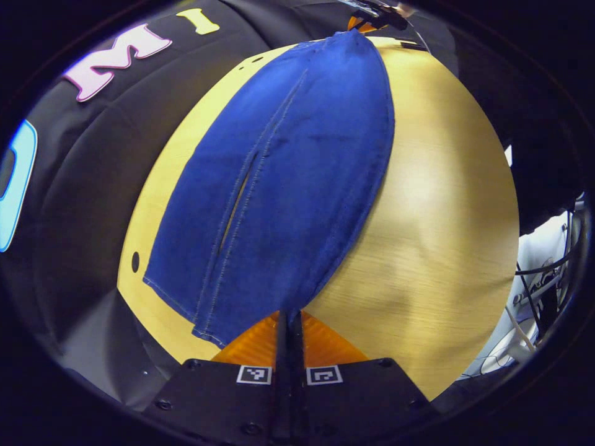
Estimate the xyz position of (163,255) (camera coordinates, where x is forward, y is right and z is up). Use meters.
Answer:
(0.282, -0.230, -0.063)

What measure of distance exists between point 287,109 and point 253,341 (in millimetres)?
344

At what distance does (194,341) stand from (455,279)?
0.344m

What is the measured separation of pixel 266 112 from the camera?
29.9cm

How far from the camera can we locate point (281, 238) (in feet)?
0.704

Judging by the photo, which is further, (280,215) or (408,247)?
(280,215)

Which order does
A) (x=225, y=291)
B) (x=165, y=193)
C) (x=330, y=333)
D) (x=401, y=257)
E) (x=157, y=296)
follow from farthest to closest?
1. (x=165, y=193)
2. (x=157, y=296)
3. (x=225, y=291)
4. (x=401, y=257)
5. (x=330, y=333)

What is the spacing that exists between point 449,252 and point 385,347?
12.1 centimetres

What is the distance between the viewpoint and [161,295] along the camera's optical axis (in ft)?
0.852

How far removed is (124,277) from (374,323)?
0.589m

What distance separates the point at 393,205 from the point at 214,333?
277 millimetres

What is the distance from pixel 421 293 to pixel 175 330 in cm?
35.6

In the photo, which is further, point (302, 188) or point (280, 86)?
point (280, 86)

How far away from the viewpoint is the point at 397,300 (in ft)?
0.509

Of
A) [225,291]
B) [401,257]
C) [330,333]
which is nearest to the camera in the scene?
[330,333]

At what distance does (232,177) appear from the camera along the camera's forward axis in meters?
0.274

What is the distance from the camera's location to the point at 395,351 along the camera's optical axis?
0.133 m

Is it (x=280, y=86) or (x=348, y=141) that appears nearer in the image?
(x=348, y=141)

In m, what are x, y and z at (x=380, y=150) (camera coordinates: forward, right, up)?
(0.205, 0.098, 0.097)

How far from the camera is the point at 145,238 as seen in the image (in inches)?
13.88

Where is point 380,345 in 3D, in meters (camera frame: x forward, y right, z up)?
(0.142, 0.081, -0.131)

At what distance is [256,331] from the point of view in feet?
0.371

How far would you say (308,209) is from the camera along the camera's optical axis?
0.697 ft
